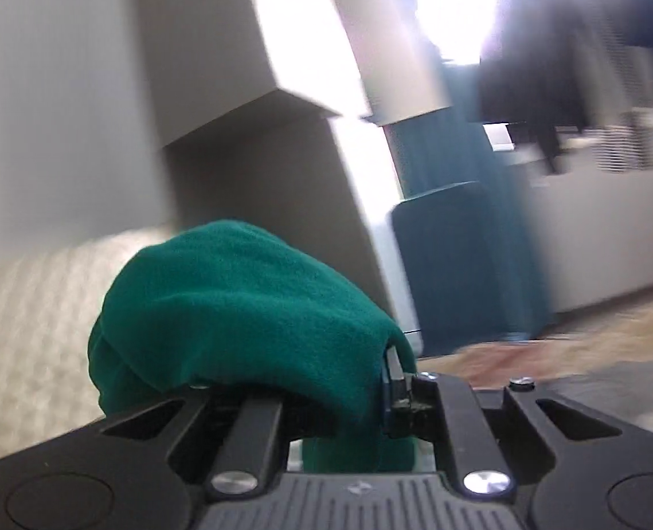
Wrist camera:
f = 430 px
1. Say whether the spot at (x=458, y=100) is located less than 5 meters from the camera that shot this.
yes
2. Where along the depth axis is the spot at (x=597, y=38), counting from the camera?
The camera is 1.37 meters from the spot at (x=597, y=38).
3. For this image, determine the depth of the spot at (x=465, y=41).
2.01 meters.
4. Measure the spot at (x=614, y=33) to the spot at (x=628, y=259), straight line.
Somewhere around 1.37 meters.
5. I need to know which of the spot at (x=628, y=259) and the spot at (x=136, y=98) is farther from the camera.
The spot at (x=628, y=259) is further.
